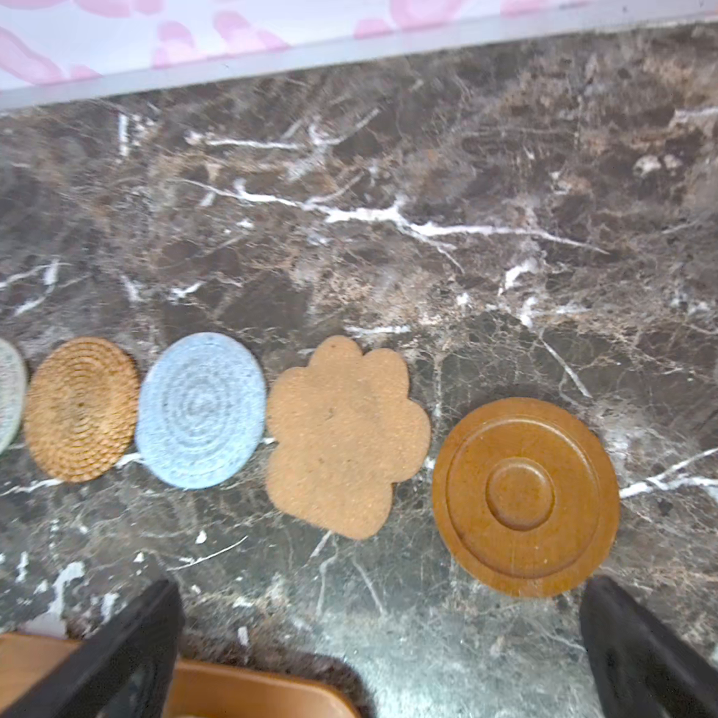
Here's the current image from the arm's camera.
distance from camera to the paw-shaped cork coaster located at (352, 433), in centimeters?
27.9
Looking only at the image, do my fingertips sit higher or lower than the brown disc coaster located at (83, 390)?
lower
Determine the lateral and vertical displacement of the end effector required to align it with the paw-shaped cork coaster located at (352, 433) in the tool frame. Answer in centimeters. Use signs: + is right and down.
[-1.5, 7.6]
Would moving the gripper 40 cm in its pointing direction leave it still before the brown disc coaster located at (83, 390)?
nope
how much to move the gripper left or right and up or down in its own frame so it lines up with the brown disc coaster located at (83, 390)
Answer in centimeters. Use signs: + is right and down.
[-23.2, 7.6]
